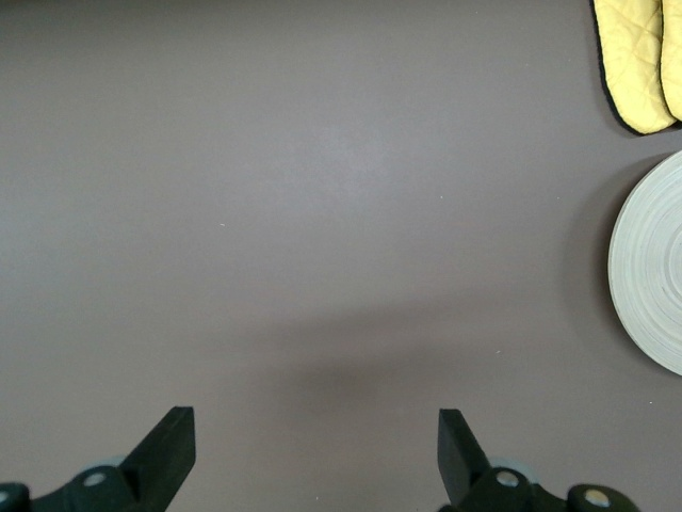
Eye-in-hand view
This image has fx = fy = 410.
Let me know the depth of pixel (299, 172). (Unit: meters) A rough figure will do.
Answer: 0.52 meters
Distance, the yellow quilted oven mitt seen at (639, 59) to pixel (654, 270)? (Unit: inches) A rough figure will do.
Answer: 10 inches
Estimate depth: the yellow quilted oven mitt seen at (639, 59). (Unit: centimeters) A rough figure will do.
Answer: 48 centimeters
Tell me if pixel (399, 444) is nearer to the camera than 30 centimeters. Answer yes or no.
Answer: no
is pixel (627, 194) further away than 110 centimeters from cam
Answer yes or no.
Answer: no
